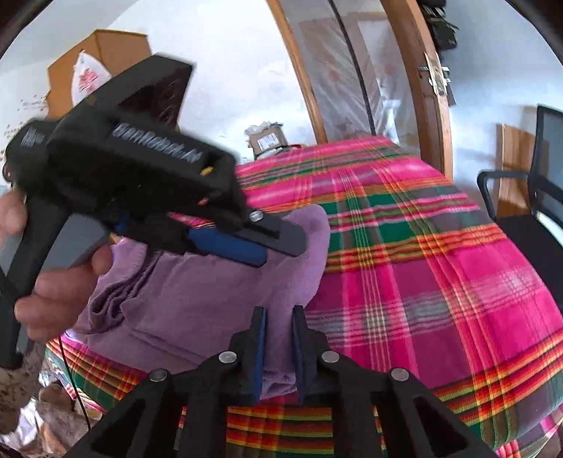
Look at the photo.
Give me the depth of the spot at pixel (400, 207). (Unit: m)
0.252
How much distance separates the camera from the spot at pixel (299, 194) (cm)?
36.9
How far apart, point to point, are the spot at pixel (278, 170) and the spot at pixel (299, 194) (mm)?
203
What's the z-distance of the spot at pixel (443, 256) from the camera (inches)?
6.5
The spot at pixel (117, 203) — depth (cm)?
8.8
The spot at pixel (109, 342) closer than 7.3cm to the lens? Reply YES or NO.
NO
